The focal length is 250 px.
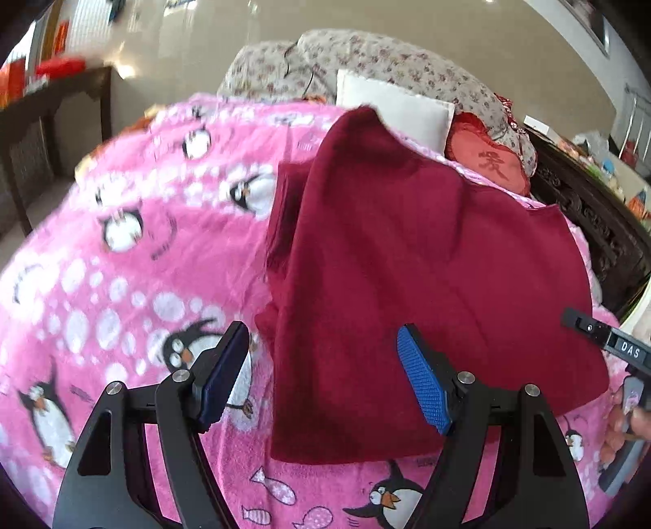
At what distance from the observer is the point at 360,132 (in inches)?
7.12

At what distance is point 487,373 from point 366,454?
0.09 meters

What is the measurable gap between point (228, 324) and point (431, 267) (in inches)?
5.15

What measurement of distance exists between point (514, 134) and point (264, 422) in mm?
1244

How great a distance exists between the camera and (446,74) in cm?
63.1

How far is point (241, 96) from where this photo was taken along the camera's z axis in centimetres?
68.7

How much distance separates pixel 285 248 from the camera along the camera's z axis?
14.9 centimetres

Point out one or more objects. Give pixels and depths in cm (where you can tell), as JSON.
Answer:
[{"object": "dark red garment", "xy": [427, 261], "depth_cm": 15.8}, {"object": "pink penguin-print blanket", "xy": [122, 261], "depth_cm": 11.8}, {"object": "dark wooden table", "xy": [53, 102]}]

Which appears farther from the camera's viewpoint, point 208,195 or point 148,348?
point 208,195

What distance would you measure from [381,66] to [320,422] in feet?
3.09

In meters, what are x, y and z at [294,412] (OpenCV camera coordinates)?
(-0.012, 0.063, 0.095)

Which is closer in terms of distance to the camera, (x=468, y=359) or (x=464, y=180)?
(x=468, y=359)

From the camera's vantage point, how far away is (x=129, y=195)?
0.18m

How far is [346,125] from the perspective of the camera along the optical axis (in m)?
0.17

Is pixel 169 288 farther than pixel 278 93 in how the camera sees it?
No

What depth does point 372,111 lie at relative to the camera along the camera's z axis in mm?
184

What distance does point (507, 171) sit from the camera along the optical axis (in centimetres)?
65.4

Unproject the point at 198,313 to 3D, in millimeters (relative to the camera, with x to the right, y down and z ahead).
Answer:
(-68, 26, 124)
